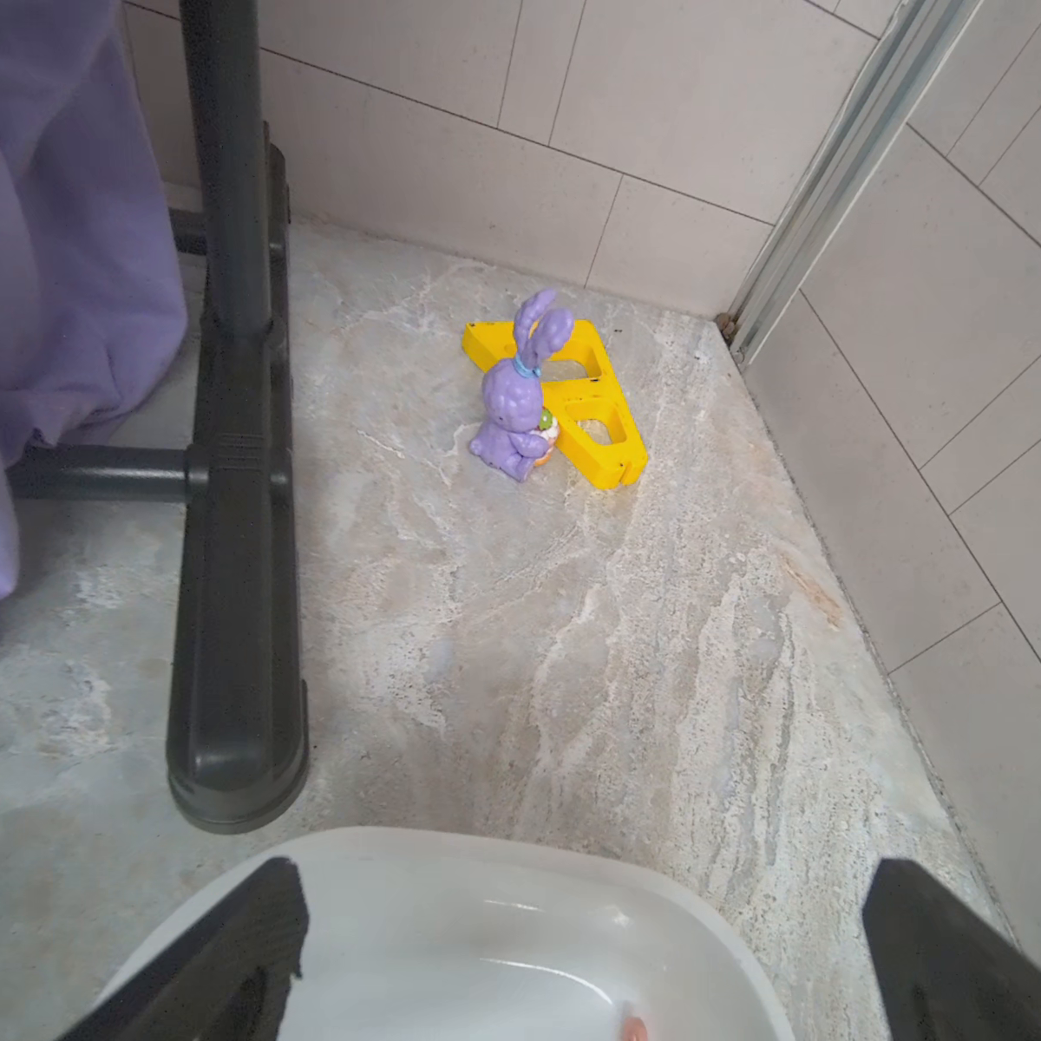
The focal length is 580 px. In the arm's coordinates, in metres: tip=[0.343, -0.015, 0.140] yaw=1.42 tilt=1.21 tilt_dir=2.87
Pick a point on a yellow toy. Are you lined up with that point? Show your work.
Yellow toy: at (611, 464)
Going straight down, the gripper lands at: (457, 990)
Gap right in the picture ≈ 0.050 m
Gap up in the picture ≈ 0.236 m
Picture right, in the arm's axes = (cos(yaw), sin(yaw)) = (cos(1.42), sin(1.42)) = (0.150, 0.989)
Picture up, in the arm's axes = (-sin(yaw), cos(yaw)) = (-0.989, 0.150)
Move = gap right × picture right + gap up × picture up = 0.050 × (0.150, 0.989) + 0.236 × (-0.989, 0.150) = (-0.226, 0.085) m
Target = tip + move = (0.343, -0.015) + (-0.226, 0.085) = (0.117, 0.070) m
Length of the move = √((-0.226)² + 0.085²) = 0.241 m
Lined up (within 0.02 m)? 0.241 ≥ 0.02, so no
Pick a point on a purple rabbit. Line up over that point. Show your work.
Purple rabbit: at (513, 446)
Going straight down, the gripper lands at: (457, 990)
Gap right in the picture ≈ -0.009 m (measured in the arm's xy plane; from this camera angle, the point appears right of the landing spot)
Gap up in the picture ≈ 0.219 m
Picture right, in the arm's axes = (cos(yaw), sin(yaw)) = (cos(1.42), sin(1.42)) = (0.150, 0.989)
Picture up, in the arm's axes = (-sin(yaw), cos(yaw)) = (-0.989, 0.150)
Move = gap right × picture right + gap up × picture up = -0.009 × (0.150, 0.989) + 0.219 × (-0.989, 0.150) = (-0.218, 0.024) m
Target = tip + move = (0.343, -0.015) + (-0.218, 0.024) = (0.125, 0.009) m
Length of the move = √((-0.218)² + 0.024²) = 0.219 m
Already lined up (within 0.02 m)? 0.219 ≥ 0.02, so no
